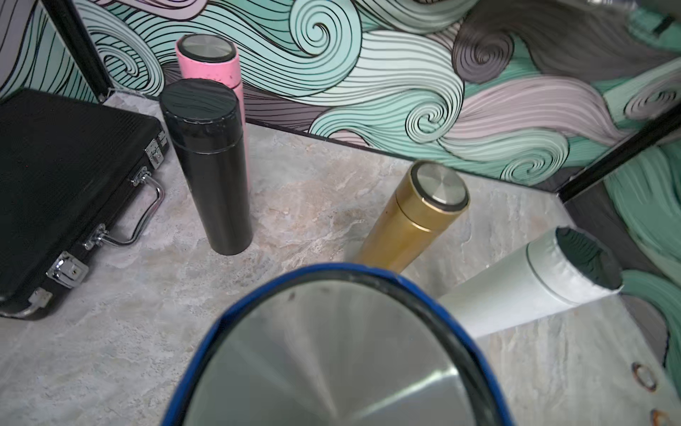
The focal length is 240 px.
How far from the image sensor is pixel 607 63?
463 mm

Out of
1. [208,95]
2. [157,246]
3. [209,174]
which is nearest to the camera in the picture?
[208,95]

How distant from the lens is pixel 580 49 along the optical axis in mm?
450

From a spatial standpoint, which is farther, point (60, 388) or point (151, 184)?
point (151, 184)

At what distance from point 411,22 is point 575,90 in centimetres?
38.5

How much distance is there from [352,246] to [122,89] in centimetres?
60.8

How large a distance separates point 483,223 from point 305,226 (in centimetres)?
41.1

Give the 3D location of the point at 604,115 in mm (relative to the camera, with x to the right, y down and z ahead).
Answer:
(608, -217, 539)

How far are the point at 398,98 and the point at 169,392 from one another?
60.7 centimetres

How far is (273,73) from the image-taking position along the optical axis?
505 mm

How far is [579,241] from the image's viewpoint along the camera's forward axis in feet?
0.722

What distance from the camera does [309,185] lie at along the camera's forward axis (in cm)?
48.8

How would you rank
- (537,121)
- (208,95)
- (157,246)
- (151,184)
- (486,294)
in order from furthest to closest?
1. (537,121)
2. (151,184)
3. (157,246)
4. (486,294)
5. (208,95)

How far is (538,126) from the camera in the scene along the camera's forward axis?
1.871 feet

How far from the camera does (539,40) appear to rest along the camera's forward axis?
17.40 inches

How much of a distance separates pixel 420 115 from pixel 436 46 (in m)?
0.135

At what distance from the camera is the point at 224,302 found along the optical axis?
0.335m

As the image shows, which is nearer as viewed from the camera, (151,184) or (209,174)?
(209,174)

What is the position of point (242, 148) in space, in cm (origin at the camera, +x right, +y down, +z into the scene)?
(-9.9, -6.7, 25.0)

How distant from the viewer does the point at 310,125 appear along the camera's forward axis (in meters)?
0.590

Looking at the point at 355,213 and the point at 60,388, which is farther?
the point at 355,213

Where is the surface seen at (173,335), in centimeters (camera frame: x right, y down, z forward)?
(-20.5, 14.0, 30.2)

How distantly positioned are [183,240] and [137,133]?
177mm
